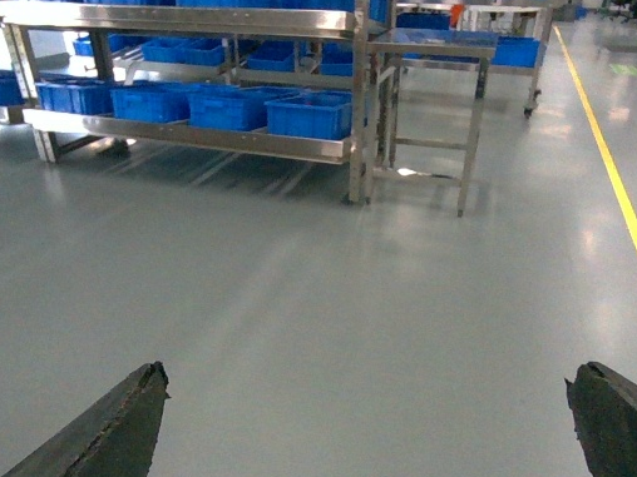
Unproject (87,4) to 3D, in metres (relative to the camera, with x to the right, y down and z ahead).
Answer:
(-1.107, -1.122, 2.454)

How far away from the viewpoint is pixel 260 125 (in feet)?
8.756

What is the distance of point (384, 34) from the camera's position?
8.219ft

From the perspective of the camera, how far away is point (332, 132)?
2.334 meters

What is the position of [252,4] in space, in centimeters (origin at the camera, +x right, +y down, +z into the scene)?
(-30.6, -108.5, 237.8)

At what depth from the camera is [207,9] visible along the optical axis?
2242 millimetres

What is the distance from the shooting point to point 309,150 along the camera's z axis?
2386 mm

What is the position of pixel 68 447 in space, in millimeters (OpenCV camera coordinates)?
(-37, 31, 72)

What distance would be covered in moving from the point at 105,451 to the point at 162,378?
0.093 feet

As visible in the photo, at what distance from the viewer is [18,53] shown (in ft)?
9.147

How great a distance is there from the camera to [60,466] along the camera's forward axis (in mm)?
69

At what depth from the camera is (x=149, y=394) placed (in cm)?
8.9

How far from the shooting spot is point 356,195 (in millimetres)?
2564
